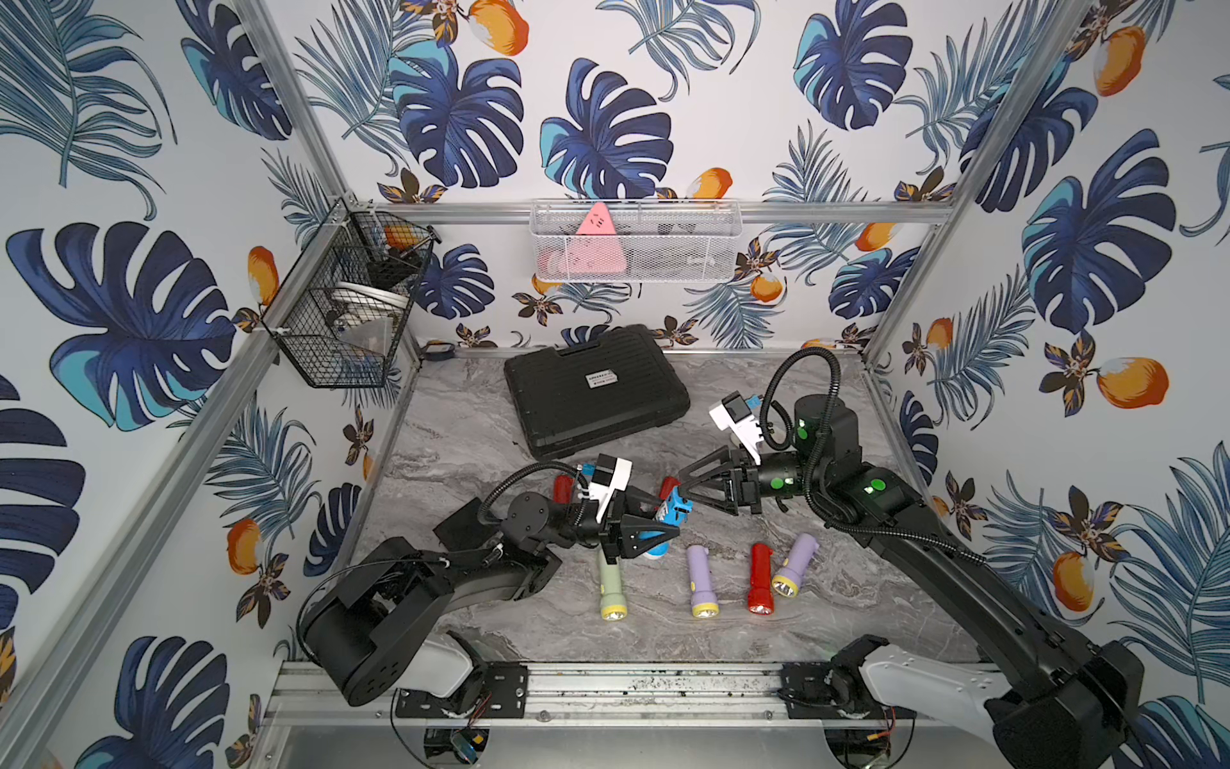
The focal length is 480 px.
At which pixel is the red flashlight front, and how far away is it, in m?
(762, 601), 0.829 m
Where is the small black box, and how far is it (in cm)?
(453, 529), 91.3 cm
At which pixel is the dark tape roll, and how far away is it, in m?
(439, 350), 1.238 m
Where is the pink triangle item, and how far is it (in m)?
(596, 249), 0.912 m
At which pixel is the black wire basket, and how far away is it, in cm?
(337, 321), 85.3 cm
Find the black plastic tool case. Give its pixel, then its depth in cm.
(571, 396), 106.8 cm
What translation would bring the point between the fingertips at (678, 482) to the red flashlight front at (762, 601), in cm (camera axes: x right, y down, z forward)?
16.7, 23.4, 17.6
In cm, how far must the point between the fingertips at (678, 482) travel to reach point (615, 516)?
9.7
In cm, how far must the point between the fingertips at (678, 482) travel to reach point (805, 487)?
16.4
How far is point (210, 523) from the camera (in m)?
0.67
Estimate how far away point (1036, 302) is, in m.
0.78
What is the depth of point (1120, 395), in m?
0.64
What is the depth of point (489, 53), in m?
0.75
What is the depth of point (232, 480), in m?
0.68
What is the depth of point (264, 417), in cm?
74.8
